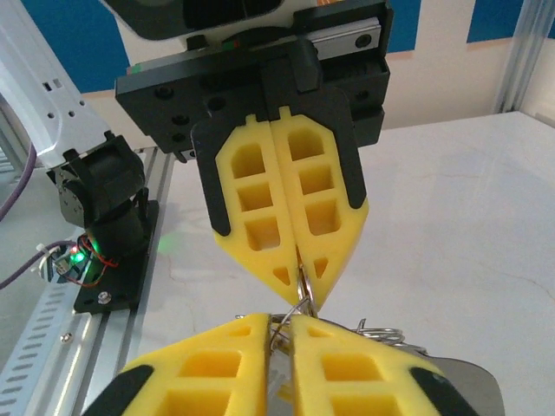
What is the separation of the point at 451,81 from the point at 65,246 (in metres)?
0.764

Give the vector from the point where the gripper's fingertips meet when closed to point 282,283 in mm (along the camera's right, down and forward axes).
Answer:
(1, -10, 14)

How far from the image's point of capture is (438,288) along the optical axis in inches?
14.01

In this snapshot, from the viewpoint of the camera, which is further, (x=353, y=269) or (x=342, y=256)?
(x=353, y=269)

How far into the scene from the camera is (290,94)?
0.369 ft

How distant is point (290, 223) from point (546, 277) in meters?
0.380

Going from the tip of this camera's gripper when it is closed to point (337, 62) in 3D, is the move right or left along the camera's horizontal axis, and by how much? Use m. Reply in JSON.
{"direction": "right", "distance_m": 0.024}

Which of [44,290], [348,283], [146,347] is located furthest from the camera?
[44,290]

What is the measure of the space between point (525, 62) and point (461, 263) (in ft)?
1.813

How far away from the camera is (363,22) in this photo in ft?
0.406

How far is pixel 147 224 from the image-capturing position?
0.469m

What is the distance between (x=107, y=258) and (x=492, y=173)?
0.558 meters

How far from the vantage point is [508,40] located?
2.210 ft

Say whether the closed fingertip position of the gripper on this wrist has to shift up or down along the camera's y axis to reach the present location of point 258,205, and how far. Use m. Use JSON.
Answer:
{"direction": "up", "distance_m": 0.034}

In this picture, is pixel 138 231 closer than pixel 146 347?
No

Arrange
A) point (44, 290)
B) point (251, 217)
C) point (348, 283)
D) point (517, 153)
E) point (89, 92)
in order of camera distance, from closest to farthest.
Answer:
point (251, 217)
point (348, 283)
point (44, 290)
point (517, 153)
point (89, 92)

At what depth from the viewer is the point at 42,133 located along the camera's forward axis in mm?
318

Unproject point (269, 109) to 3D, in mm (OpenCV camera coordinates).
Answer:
(-2, -32, 111)

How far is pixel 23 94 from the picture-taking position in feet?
0.989

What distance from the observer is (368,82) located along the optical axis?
0.138 meters

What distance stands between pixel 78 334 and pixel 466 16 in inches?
31.48

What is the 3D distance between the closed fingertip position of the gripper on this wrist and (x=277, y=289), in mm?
16

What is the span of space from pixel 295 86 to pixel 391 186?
1.428 ft

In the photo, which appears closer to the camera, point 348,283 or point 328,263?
point 328,263

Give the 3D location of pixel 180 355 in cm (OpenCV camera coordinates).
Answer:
(-1.9, 3.0, 6.8)

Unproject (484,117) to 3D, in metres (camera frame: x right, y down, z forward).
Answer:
(0.419, -0.182, 0.678)

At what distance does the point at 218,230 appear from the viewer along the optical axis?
0.109 metres
